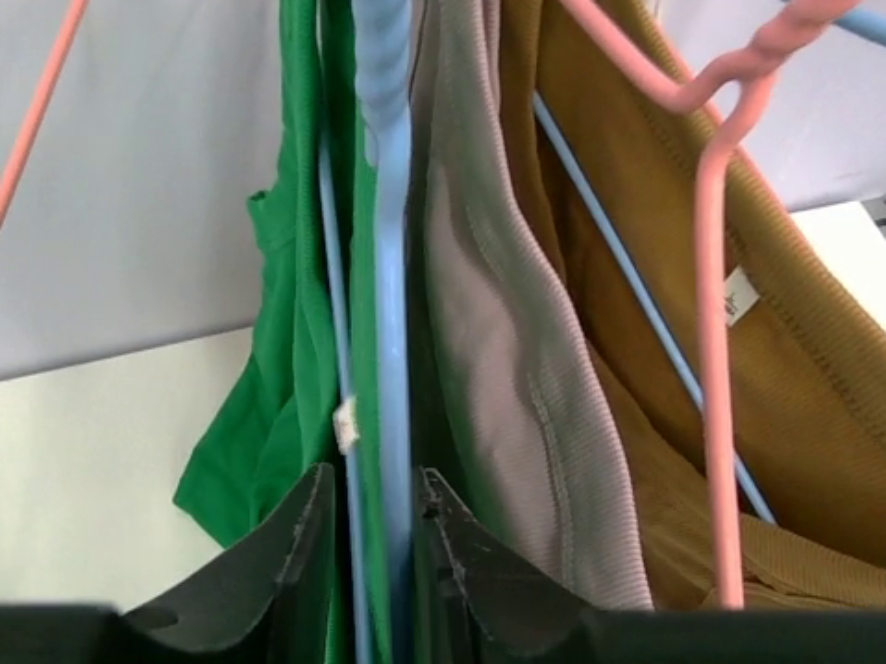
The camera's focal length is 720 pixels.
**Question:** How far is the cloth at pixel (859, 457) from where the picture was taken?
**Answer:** The cloth at pixel (859, 457) sits about 0.188 m away.

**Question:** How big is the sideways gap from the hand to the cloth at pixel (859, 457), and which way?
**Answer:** Approximately 0.126 m to the right.

